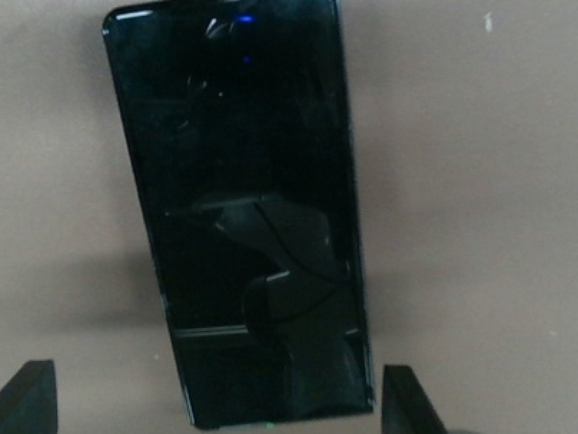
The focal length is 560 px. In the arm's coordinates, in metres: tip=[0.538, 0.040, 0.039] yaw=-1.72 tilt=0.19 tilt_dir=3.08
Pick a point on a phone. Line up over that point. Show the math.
Phone: pixel (236, 196)
Going straight down, the gripper lands at: (227, 319)
Error right in the image ≈ 0.004 m
Error up in the image ≈ 0.045 m
Image right, in the arm's axes = (cos(yaw), sin(yaw)) = (cos(-1.72), sin(-1.72)) = (-0.149, -0.989)
Image up, in the arm's axes = (-sin(yaw), cos(yaw)) = (0.989, -0.149)
Move = error right * image right + error up * image up = 0.004 * (-0.149, -0.989) + 0.045 * (0.989, -0.149) = (0.044, -0.011) m
New position = tip + move = (0.538, 0.040) + (0.044, -0.011) = (0.582, 0.029) m
Distance to move = sqrt(0.044^2 + (-0.011)^2) = 0.045 m
Lined up to begin with (within 0.02 m)? 0.045 >= 0.02, so no
